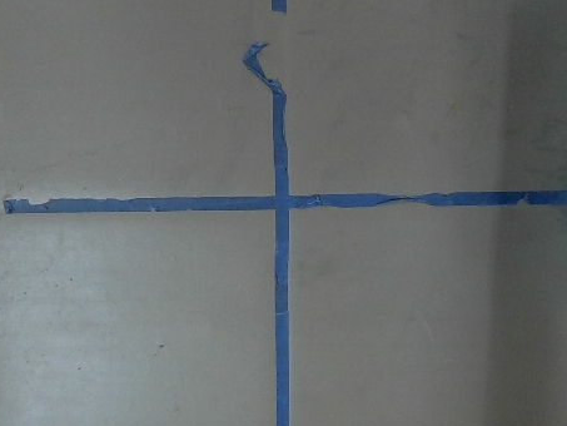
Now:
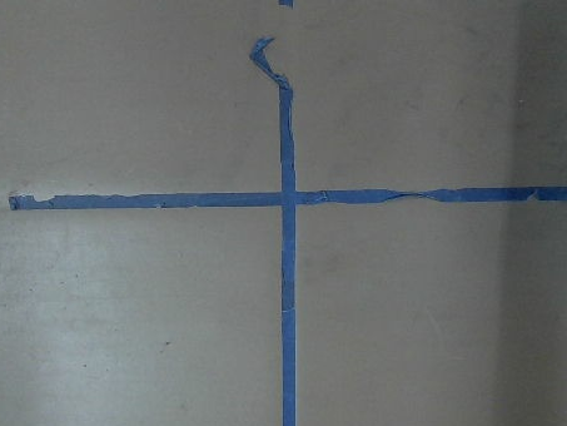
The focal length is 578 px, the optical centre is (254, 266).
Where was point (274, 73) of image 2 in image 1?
[267, 78]
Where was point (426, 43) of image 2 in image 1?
[417, 48]
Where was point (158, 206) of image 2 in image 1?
[152, 209]
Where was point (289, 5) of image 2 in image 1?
[283, 11]
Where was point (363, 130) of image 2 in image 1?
[356, 135]
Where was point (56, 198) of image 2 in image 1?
[51, 202]
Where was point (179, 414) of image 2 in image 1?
[173, 416]
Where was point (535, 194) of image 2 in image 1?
[525, 198]
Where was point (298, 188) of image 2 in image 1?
[291, 192]
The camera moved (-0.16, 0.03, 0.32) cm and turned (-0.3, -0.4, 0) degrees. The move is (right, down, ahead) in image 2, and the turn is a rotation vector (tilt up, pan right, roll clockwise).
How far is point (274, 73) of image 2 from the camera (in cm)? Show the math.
Same point in image 1: (267, 78)
Lens distortion: small
With the camera's turn undone = (267, 78) rotated by (0.3, 0.4, 0) degrees = (271, 75)
Parallax in x = 271 - 274 = -3 px, too small to triangulate
Estimated depth ≈ 41.5 cm
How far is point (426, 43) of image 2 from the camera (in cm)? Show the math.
Same point in image 1: (417, 48)
Lens distortion: small
With the camera's turn undone = (417, 48) rotated by (0.3, 0.4, 0) degrees = (422, 44)
Parallax in x = 422 - 426 = -4 px, too small to triangulate
Estimated depth ≈ 40.9 cm
